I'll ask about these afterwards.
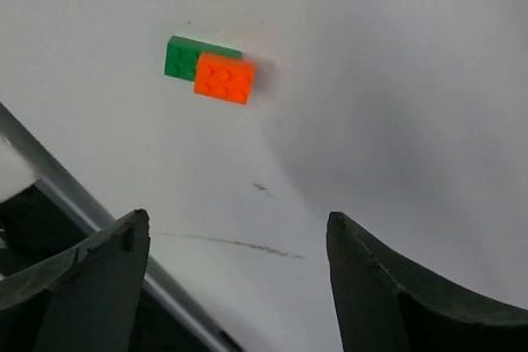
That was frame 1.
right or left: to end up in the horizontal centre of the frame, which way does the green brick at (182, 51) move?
right
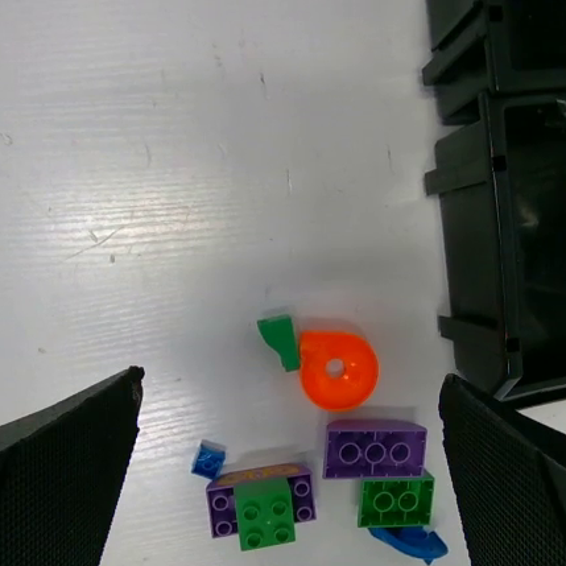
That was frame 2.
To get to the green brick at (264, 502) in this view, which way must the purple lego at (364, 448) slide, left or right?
left
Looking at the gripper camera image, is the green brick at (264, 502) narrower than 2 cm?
no
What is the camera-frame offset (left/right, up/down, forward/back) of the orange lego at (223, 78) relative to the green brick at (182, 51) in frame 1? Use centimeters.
1.8 right, 1.3 down and 0.6 back
